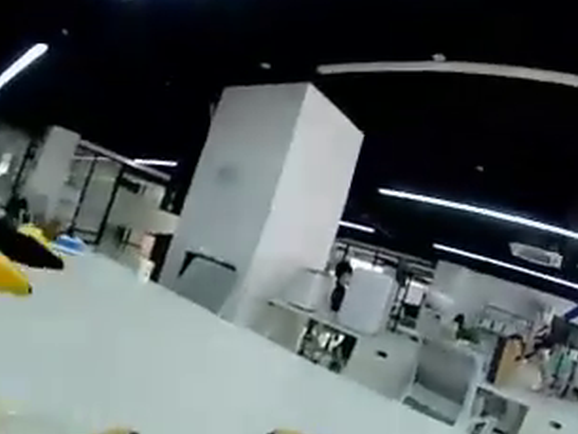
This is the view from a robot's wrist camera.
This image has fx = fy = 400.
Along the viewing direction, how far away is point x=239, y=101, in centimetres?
373.8cm.

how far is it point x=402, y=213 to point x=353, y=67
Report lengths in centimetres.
Roughly 279.9cm.

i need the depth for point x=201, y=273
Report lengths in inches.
Around 79.8in.

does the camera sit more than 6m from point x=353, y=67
no

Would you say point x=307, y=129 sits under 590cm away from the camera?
yes

